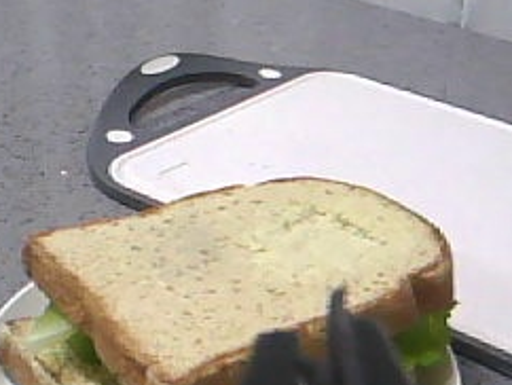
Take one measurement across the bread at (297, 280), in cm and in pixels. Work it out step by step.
Physical size: about 13.8 cm
Opposite edges: (86, 332), (446, 244)
Size in the image = sqrt((446 - 86)^2 + (332 - 244)^2) = 371 px
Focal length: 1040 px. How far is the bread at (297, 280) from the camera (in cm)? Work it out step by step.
Depth = focal length * physical size / size in the image = 1040 * 13.8 / 371 = 38.7 cm
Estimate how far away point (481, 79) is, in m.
0.77
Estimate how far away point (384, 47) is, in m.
0.82
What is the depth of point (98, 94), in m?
0.68
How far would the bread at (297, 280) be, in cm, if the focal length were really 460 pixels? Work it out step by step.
Depth = focal length * physical size / size in the image = 460 * 13.8 / 371 = 17.1 cm
